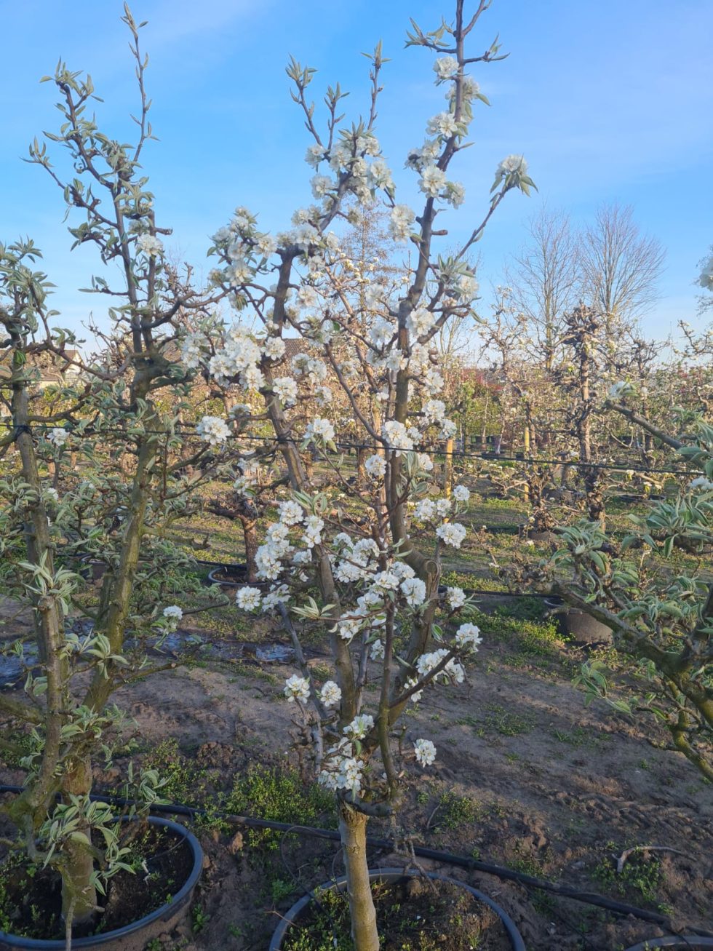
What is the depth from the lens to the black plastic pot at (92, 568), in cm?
714.5
